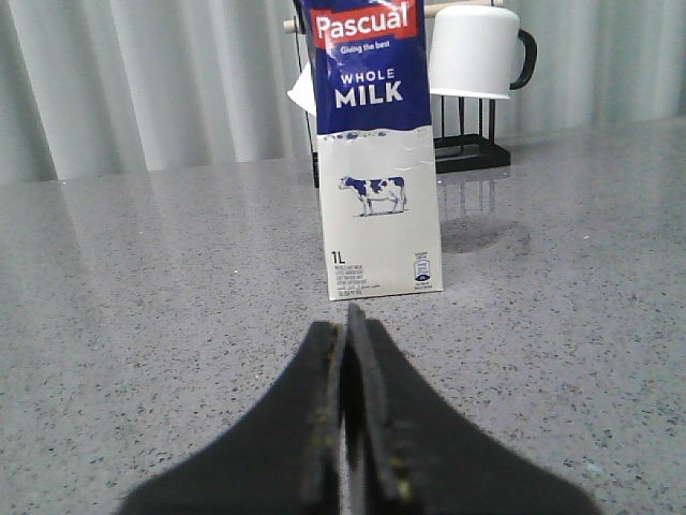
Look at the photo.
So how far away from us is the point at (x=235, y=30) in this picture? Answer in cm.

71.4 centimeters

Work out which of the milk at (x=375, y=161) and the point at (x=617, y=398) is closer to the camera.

the point at (x=617, y=398)

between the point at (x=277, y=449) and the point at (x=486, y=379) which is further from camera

the point at (x=486, y=379)

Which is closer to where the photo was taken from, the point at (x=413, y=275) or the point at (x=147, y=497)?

the point at (x=147, y=497)

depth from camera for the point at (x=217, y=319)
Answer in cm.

33.6 centimeters

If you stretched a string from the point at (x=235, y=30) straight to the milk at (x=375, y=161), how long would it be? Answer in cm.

50.2 centimeters

